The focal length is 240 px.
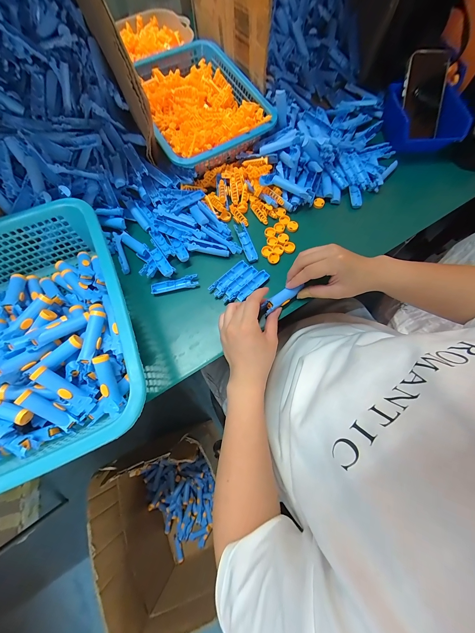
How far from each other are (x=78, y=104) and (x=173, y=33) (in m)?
0.295

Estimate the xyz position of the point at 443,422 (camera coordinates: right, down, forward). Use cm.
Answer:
(15.8, 8.1, 18.2)

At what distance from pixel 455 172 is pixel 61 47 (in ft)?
2.403

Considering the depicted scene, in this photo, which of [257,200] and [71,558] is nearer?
[257,200]

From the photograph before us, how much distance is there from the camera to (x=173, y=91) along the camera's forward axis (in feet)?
1.473

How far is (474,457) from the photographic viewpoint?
0.157 m

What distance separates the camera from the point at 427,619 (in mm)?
129

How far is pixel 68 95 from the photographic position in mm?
405

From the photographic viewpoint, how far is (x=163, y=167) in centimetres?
45.3

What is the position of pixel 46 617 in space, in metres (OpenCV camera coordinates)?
(-0.625, 0.987, 0.776)

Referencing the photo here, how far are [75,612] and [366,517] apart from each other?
4.061 feet

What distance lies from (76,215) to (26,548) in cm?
113.5

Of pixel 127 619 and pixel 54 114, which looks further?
pixel 127 619

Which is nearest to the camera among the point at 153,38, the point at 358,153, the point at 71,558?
the point at 358,153

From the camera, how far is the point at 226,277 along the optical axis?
15.76 inches

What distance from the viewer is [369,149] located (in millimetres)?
470

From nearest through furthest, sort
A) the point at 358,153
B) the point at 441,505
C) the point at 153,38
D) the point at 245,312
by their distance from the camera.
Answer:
the point at 441,505 → the point at 245,312 → the point at 358,153 → the point at 153,38

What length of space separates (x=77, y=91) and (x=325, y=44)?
507 millimetres

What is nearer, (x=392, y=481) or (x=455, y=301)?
(x=392, y=481)

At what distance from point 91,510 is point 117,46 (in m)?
0.916

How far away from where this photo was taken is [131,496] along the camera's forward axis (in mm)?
779

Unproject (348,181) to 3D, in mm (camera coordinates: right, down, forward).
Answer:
(206, -252, 442)

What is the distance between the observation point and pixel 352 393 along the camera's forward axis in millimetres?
268
